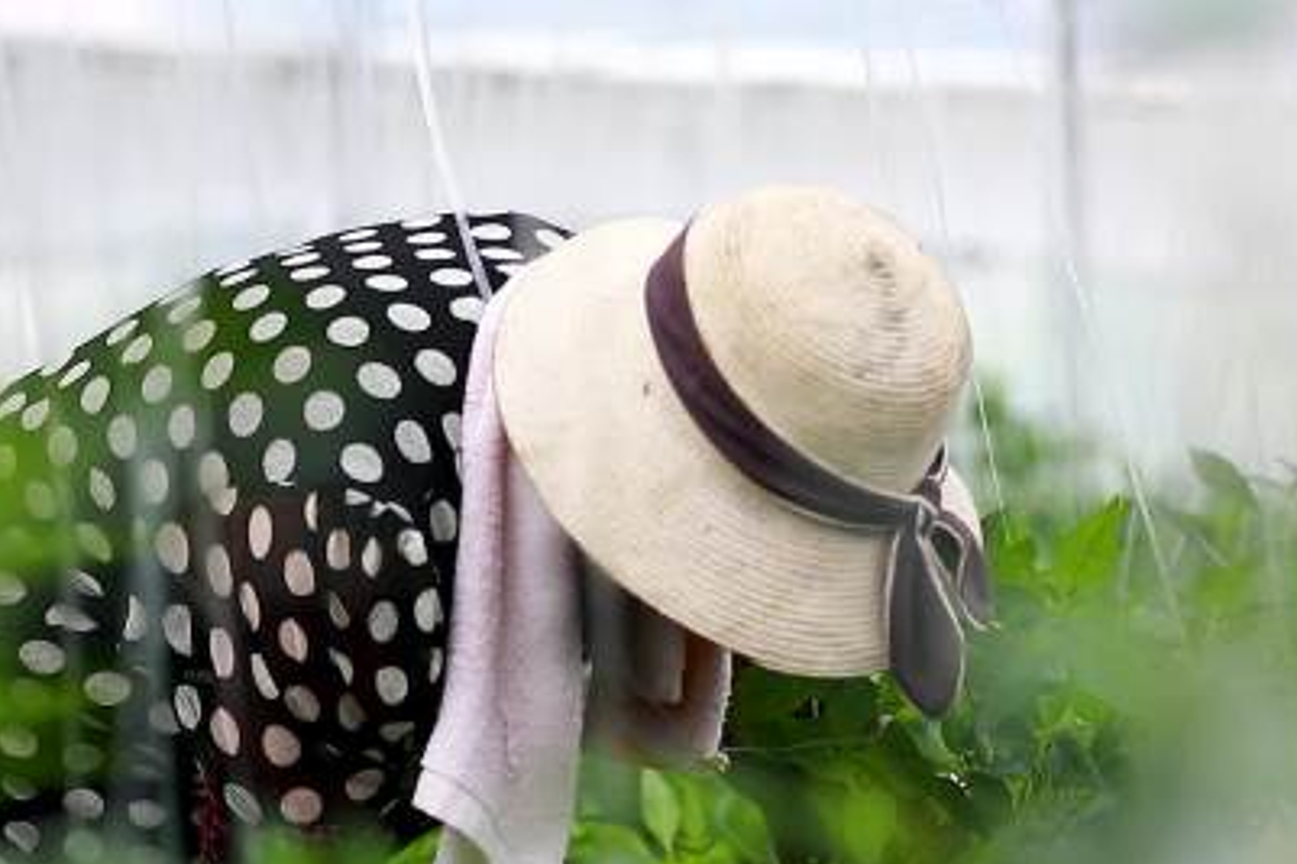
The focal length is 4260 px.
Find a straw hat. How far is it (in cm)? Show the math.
Location: (794, 370)
Opposite edges: (664, 221), (839, 674)
Size in the image = sqrt((839 - 664)^2 + (674 - 221)^2) = 486 px
True size: about 30.6 cm
Depth = focal length * true size / size in the image = 4260 * 30.6 / 486 = 268.2 cm
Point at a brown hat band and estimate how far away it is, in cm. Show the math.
Location: (819, 493)
Opposite edges: (645, 279), (962, 681)
Size in the image = sqrt((962 - 645)^2 + (681 - 279)^2) = 512 px
True size: about 32.3 cm
Depth = focal length * true size / size in the image = 4260 * 32.3 / 512 = 268.7 cm
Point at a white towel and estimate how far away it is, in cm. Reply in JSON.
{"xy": [535, 694], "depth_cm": 275.9}
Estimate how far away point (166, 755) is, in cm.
278.2
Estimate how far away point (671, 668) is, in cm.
288.1
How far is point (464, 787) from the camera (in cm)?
271.5
